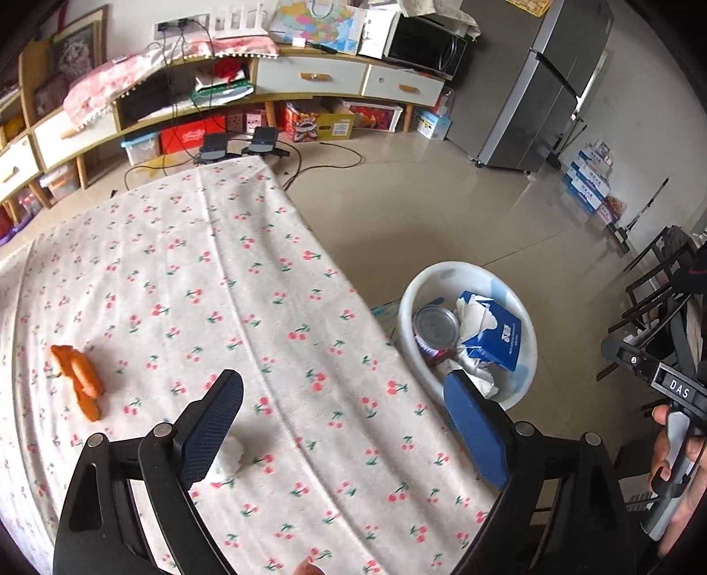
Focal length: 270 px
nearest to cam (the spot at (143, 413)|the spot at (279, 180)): the spot at (143, 413)
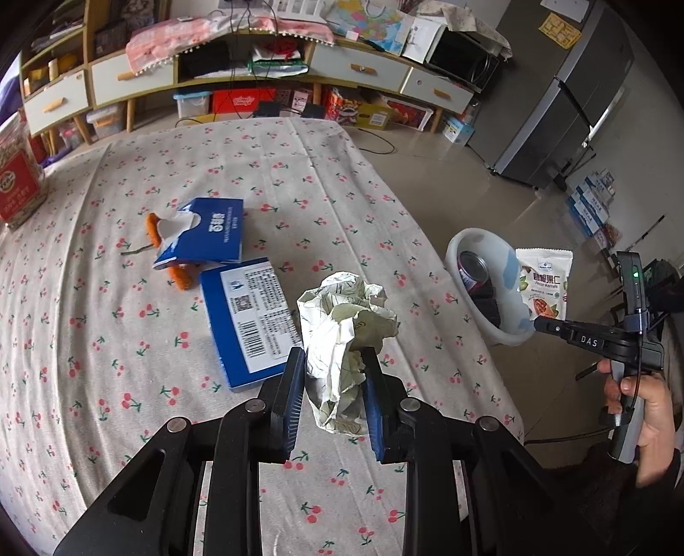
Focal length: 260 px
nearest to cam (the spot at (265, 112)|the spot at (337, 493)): the spot at (337, 493)
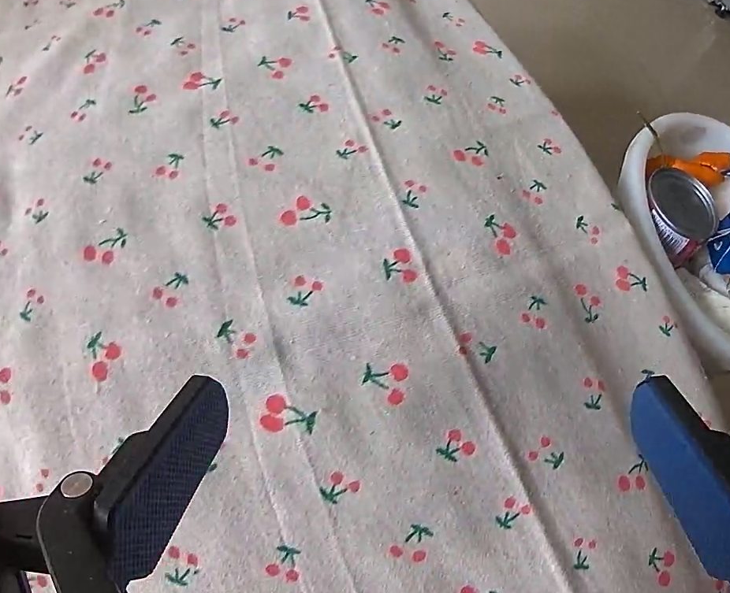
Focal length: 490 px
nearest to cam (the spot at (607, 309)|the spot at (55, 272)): the spot at (55, 272)
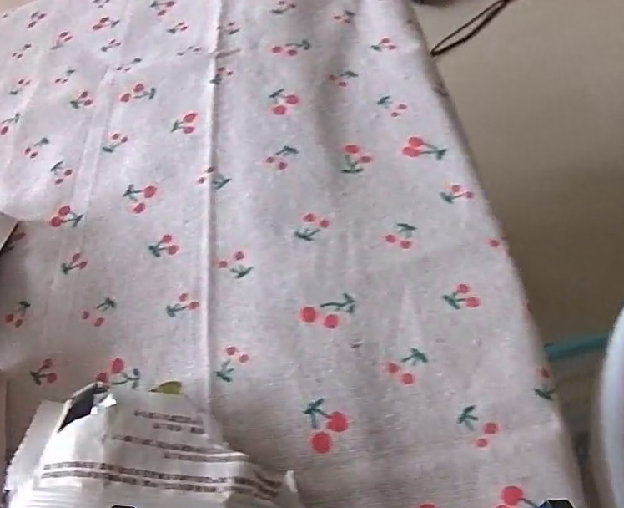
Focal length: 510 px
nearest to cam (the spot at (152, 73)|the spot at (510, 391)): the spot at (510, 391)
